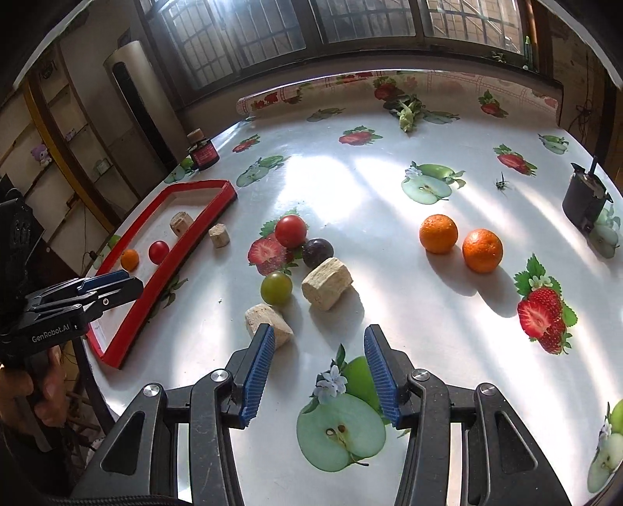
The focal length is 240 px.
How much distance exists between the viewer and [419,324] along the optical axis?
0.162 metres

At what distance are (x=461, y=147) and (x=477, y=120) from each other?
6.75 inches

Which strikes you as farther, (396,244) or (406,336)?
(396,244)

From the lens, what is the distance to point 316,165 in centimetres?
33.0

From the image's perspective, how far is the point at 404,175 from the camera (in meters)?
0.268

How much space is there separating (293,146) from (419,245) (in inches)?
12.14

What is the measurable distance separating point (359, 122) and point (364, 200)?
0.880 ft

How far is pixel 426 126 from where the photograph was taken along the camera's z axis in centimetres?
34.6

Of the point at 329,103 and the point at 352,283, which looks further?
the point at 329,103

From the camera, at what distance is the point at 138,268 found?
0.299m

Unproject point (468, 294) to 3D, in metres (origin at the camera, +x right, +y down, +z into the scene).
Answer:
(0.120, 0.021, 0.163)

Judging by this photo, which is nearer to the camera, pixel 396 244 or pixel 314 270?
pixel 314 270

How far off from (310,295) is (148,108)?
6.860 ft

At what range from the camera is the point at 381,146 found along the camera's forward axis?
32.5 centimetres

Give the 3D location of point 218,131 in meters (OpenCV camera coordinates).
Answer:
(-0.837, -1.156, 1.663)

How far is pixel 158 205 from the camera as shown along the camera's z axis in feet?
1.271

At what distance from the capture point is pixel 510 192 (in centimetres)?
21.2

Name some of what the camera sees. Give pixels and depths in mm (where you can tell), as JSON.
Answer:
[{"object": "red-rimmed tray", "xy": [183, 249], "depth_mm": 262}, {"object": "dark plum", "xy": [318, 252], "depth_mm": 202}, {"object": "small black pot", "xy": [584, 202]}, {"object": "red tomato", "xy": [290, 231], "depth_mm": 220}, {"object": "green grape", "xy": [277, 288], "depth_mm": 189}]
